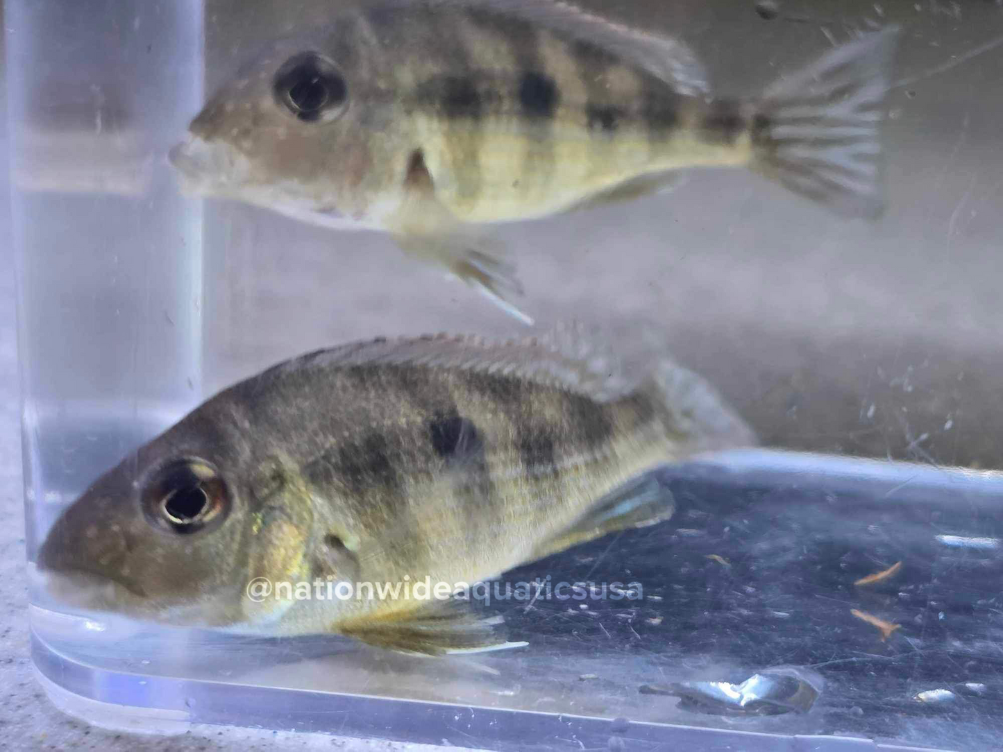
Query: What's the depth to the fish @ [381, 485]?
Result: The fish @ [381, 485] is at a depth of 9.1 centimetres.
Query: Depth estimate for the spot at [55, 385], please.
Result: The spot at [55, 385] appears at a camera distance of 11.2 centimetres.
Query: Guess how far the spot at [958, 630] is from the lens.
Result: Seen from the camera, the spot at [958, 630] lies at a depth of 11.7 centimetres.
Query: Please verify whether the lens is less than 5 centimetres from the spot at [103, 101].
Result: No.
Query: So how far away from us is the spot at [882, 587] in this picture?
Result: From the look of it, the spot at [882, 587] is 12.6 centimetres from the camera.
Query: For the log: distance between the fish @ [381, 485] and the spot at [882, 587]?
Result: The spot at [882, 587] lies at a distance from the fish @ [381, 485] of about 7.3 centimetres.
Query: Find the distance between the spot at [55, 385] and the spot at [103, 101].
Result: The vector from the spot at [55, 385] to the spot at [103, 101] has a length of 3.4 centimetres.
